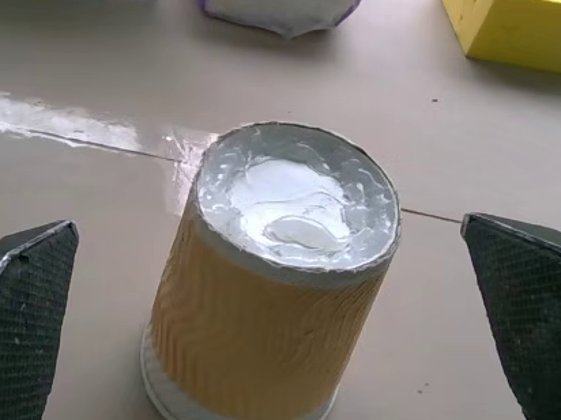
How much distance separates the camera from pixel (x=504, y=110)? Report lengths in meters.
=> 0.335 meters
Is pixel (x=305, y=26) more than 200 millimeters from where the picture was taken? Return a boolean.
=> true
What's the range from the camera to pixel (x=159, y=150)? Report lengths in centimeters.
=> 24.3 centimeters
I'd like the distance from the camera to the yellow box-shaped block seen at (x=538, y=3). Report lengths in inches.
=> 13.8 inches
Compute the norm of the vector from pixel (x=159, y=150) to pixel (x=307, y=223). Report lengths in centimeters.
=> 13.2 centimeters
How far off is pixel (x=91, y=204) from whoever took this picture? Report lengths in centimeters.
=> 21.2 centimeters
